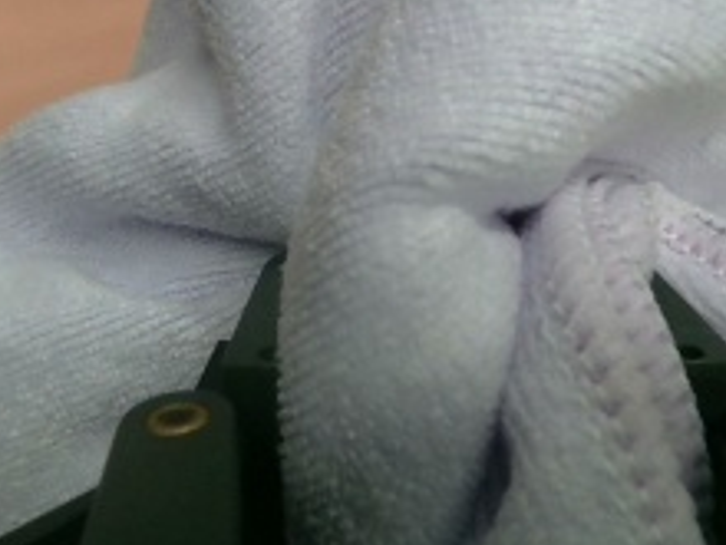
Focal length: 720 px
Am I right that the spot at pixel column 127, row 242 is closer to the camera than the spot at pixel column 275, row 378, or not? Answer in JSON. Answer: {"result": false}
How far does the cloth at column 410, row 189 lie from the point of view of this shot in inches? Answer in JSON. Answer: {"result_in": 2.8}
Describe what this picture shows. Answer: A close-up of a bunched, pale greyish-lilac cloth with a stitched edge, lying over dark gripper parts, with a blurry orange-brown surface in the top left corner.
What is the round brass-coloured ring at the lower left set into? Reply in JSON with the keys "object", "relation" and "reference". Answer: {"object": "brass-coloured ring", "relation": "set into", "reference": "dark gripper part"}
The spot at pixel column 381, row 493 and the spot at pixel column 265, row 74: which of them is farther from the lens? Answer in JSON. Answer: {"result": "spot at pixel column 265, row 74"}
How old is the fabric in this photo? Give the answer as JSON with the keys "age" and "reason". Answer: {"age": null, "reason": "The photo doesn't show how old the fabric is."}
